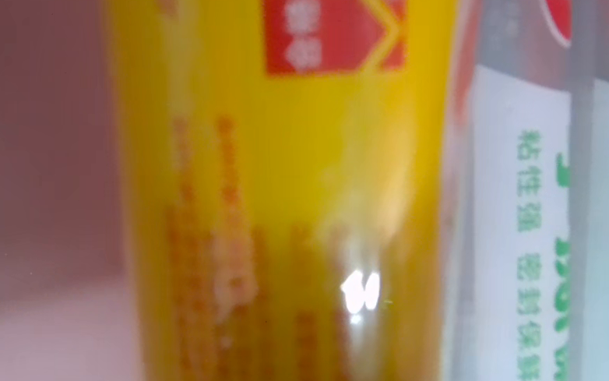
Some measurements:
Estimate depth: pixel x=46, y=339. (Unit: inches) Roughly is fine.
5 inches
Distance of pixel x=556, y=298 from camera < 2 inches?
No
Estimate the camera's range to pixel x=500, y=305. (Unit: inches) Roughly is fine.
4 inches
what is distance of pixel x=557, y=282 to the camera
(Unit: inches) Roughly is fine.
5 inches
